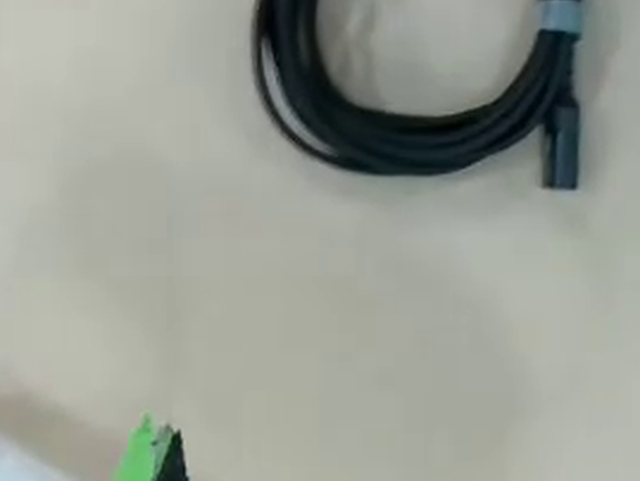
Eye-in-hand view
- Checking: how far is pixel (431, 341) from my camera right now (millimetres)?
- 325 millimetres.
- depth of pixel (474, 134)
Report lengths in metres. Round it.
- 0.29 metres.
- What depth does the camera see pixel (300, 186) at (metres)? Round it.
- 0.33 metres.
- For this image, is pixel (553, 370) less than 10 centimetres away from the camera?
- No.
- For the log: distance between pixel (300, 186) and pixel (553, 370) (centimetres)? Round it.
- 12 centimetres.
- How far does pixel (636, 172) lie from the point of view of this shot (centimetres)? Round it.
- 30 centimetres.
